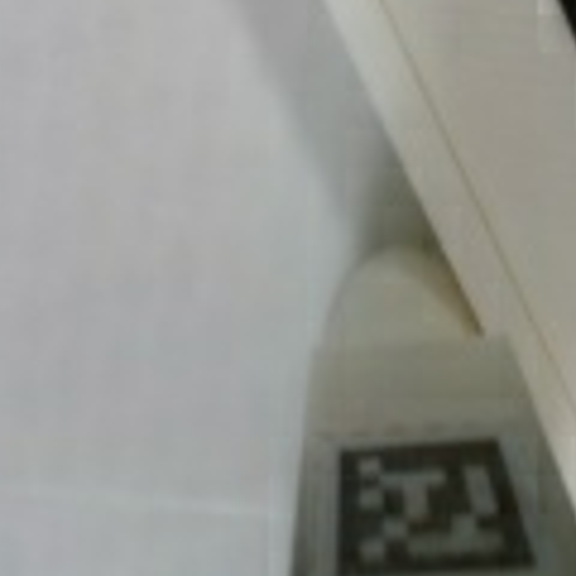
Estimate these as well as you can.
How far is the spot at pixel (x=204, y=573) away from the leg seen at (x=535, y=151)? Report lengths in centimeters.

7.9 cm.

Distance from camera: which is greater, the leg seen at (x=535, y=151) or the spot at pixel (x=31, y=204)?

The spot at pixel (x=31, y=204).

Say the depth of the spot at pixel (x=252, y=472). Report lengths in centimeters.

14.7 cm.

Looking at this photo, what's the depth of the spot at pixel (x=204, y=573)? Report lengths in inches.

6.0 in.

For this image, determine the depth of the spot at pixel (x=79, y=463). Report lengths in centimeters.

15.1 cm.

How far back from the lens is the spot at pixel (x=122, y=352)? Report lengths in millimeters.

147 mm.

